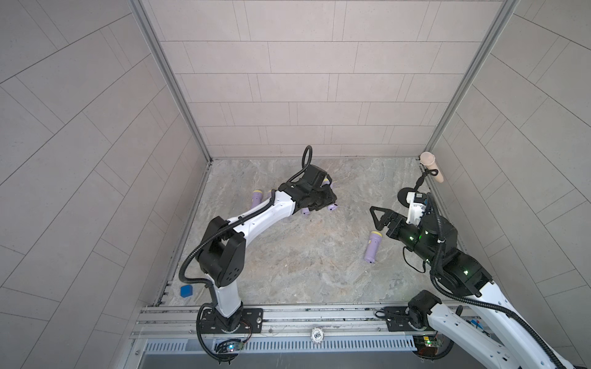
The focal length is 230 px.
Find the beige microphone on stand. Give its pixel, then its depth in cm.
(427, 158), 82.3 cm
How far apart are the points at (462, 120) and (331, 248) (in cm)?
76.7
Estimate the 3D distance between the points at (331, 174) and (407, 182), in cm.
37.1
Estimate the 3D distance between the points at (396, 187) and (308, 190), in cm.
60.5
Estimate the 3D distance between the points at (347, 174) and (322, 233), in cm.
35.4
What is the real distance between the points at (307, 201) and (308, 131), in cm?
56.9
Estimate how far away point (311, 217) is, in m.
0.987
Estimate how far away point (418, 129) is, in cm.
111.1
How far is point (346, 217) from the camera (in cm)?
98.8
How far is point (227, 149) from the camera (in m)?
1.214
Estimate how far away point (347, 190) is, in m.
1.079
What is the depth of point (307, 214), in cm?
98.5
